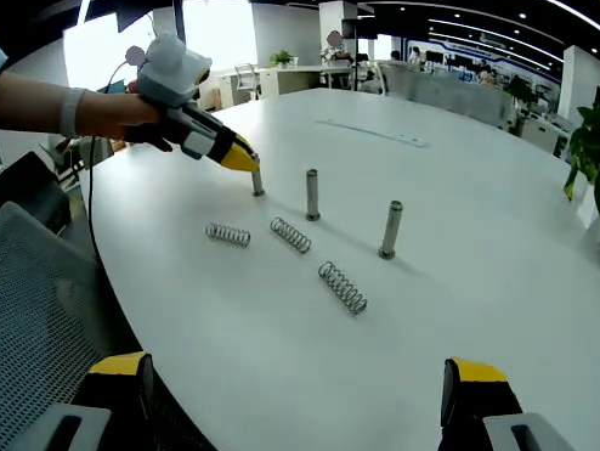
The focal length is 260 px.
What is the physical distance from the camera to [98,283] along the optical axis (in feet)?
0.762

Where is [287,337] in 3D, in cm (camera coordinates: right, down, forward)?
(-0.9, 8.3, 17.9)

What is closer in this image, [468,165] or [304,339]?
[304,339]

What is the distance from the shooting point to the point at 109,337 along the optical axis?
0.581 ft

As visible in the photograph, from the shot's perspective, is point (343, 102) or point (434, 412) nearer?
point (434, 412)

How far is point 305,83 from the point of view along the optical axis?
11.453 ft

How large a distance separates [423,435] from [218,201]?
34.1 centimetres

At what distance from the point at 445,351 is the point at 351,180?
0.866 ft

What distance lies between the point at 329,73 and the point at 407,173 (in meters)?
3.449

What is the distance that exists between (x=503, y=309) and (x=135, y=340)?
0.338 metres

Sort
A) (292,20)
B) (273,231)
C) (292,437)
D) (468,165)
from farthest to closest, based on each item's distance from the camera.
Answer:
(292,20), (468,165), (273,231), (292,437)

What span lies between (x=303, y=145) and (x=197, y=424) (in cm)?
46.9

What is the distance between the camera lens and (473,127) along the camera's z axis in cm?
68.1

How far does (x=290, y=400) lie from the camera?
14.0cm

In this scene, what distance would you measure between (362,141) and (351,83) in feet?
11.139

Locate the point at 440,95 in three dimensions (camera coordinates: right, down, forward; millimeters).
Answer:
(618, -575, 909)

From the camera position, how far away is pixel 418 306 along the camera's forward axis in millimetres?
192

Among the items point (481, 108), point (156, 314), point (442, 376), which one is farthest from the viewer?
point (481, 108)

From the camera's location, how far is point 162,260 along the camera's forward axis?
9.74 inches

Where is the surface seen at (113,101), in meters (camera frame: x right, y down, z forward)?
(-0.195, -0.135, 0.197)

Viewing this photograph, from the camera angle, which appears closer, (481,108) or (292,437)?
(292,437)

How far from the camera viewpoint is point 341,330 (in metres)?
0.182

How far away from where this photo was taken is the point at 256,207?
31.8cm
